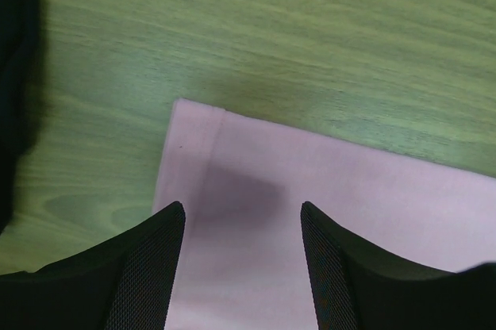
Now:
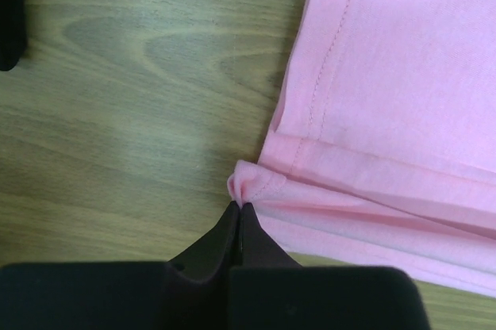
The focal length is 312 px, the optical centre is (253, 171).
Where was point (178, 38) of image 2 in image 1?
[139, 209]
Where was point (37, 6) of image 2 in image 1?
[24, 188]
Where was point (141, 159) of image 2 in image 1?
hidden
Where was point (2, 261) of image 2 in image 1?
out of view
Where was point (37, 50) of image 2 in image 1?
[20, 219]
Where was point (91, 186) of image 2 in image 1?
hidden
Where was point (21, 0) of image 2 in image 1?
[12, 185]
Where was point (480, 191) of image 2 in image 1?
hidden
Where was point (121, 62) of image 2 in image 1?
[91, 227]
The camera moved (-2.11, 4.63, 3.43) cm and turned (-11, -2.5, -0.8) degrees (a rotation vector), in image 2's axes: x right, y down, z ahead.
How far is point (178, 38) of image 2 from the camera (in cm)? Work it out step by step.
Match in image 1: (139, 209)
Lens distortion: small
Corrected for the turn = (139, 209) rotated by (11, 2.5, 0.8) degrees = (155, 147)
Disparity in y = 147 - 38 = 109 px
Pixels from centre = 147 - 171 = -24 px
Depth = (focal length * move down - pixels from centre * move ahead) / disparity = (312 * 4.63 - (-24) * 3.43) / 109 = (1444.56 - (-82.32)) / 109 = 1526.88 / 109 = 14.0 cm
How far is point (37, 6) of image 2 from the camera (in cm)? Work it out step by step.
Match in image 1: (24, 188)
Lens distortion: small
Corrected for the turn = (24, 188) rotated by (11, 2.5, 0.8) degrees = (43, 125)
Disparity in y = 125 - 6 = 119 px
Pixels from centre = 125 - 171 = -46 px
Depth = (focal length * move down - pixels from centre * move ahead) / disparity = (312 * 4.63 - (-46) * 3.43) / 119 = (1444.56 - (-157.78)) / 119 = 1602.34 / 119 = 13.5 cm
